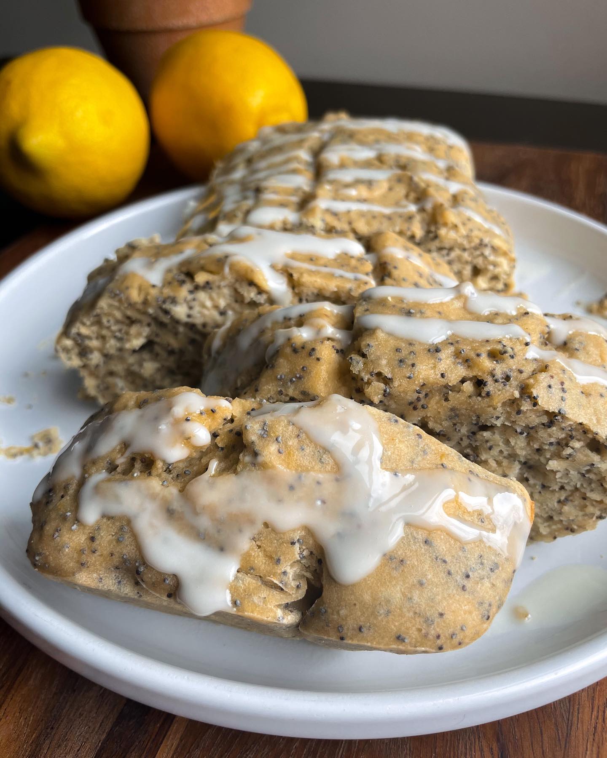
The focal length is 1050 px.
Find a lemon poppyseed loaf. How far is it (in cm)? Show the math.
Position in the image: (281, 521)
Endpoints: (38, 487), (520, 555)
Apparent size = sqrt((520 - 38)^2 + (555 - 487)^2) = 487 px
Real size ≈ 11.1 cm
Distance from the camera = focal length * real size / apparent size = 1050 * 11.1 / 487 = 23.9 cm
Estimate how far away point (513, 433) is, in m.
0.27
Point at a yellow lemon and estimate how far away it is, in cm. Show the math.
Position in the image: (219, 96)
Endpoints: (154, 129), (286, 63)
Apparent size = sqrt((286 - 154)^2 + (129 - 63)^2) = 148 px
Real size ≈ 6.0 cm
Distance from the camera = focal length * real size / apparent size = 1050 * 6.0 / 148 = 42.6 cm
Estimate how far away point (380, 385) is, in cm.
26.3
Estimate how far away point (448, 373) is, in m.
0.26
